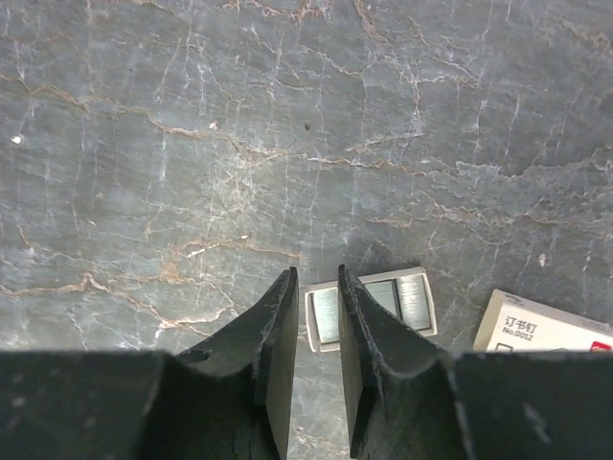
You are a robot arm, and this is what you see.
Depth estimate for the spot at (560, 209), please. In cm, please. A rough figure will do. -> 18cm
If you measured straight from the spot at (329, 371) to the spot at (562, 118) with a ruler, what would you get? In cm, please. A rough figure will do. -> 16cm
What's the depth of the spot at (601, 131) in this frame? In cm, please. A rough figure will do. -> 18cm
the depth at the spot at (329, 371)? In cm, please. A rough figure will do. -> 21cm
which one closer to camera, the spot at (356, 209) or the spot at (41, 342)? -> the spot at (356, 209)
please estimate depth for the spot at (323, 300)
In cm, please. A rough figure will do. -> 19cm
